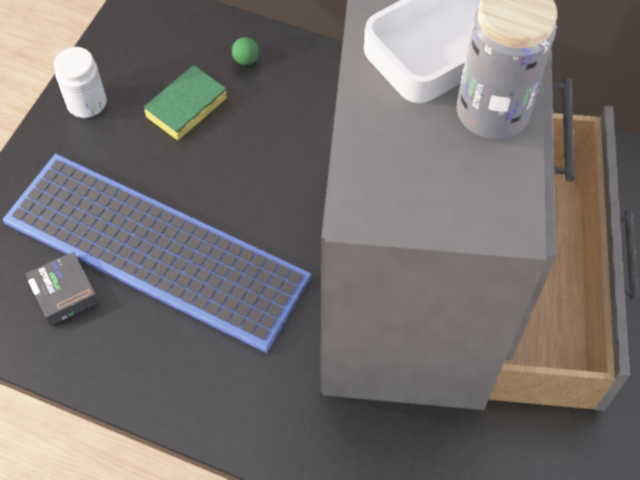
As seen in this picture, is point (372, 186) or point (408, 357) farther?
point (408, 357)

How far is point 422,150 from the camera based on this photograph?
1.002 m

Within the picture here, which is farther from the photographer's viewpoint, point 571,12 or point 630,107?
point 630,107

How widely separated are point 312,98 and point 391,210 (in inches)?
24.28

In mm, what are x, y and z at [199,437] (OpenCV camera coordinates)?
(-155, 254, 1276)

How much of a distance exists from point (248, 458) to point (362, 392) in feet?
0.552

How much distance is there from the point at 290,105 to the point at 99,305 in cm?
43.1

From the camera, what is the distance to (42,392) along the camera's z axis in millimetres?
1306

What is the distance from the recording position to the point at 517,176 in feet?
3.238

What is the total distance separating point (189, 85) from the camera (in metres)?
1.529

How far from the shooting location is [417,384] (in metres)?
1.241

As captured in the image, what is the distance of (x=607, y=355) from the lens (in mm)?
1216

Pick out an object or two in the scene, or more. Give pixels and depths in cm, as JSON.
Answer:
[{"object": "tray", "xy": [421, 45], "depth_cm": 106.7}, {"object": "box", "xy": [62, 288], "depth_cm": 135.1}]

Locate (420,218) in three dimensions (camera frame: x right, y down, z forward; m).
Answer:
(0.098, -0.021, 0.963)

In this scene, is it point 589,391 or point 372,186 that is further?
point 589,391

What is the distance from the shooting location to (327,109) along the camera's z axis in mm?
1537

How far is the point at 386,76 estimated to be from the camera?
3.430ft

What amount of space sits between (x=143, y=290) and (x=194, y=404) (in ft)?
0.597
